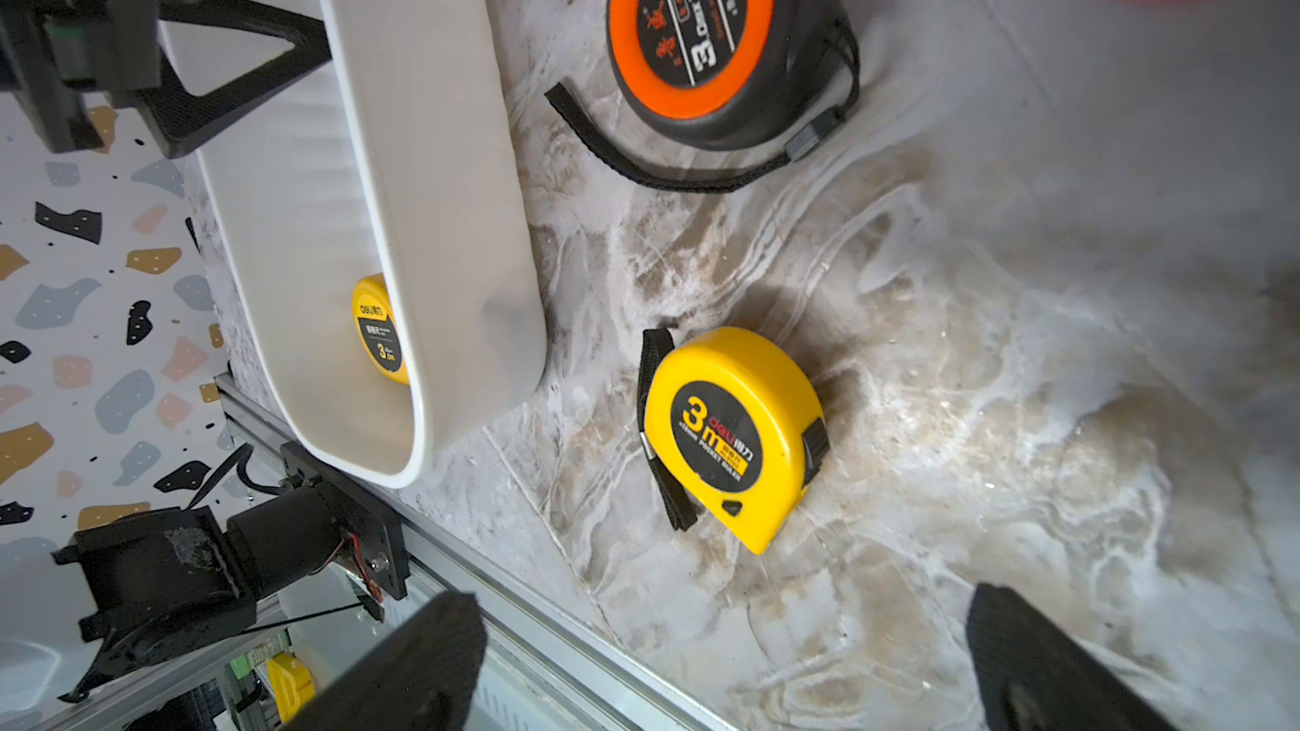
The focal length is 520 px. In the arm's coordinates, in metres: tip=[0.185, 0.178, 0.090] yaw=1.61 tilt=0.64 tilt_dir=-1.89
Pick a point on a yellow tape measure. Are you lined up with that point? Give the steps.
Yellow tape measure: pixel (731, 409)
Spot straight below the gripper: (880, 441)
Gap right in the picture ≈ -0.035 m
Gap up in the picture ≈ 0.010 m
Picture right, in the arm's axes = (cos(yaw), sin(yaw)) = (cos(1.61), sin(1.61)) = (-0.039, 0.999)
Picture up, in the arm's axes = (-sin(yaw), cos(yaw)) = (-0.999, -0.039)
Move = gap right × picture right + gap up × picture up = -0.035 × (-0.039, 0.999) + 0.010 × (-0.999, -0.039) = (-0.009, -0.035) m
Target = tip + move = (0.185, 0.178) + (-0.009, -0.035) = (0.176, 0.143) m
Distance to move = √((-0.009)² + (-0.035)²) = 0.036 m
Lined up (within 0.02 m)? 0.036 ≥ 0.02, so no
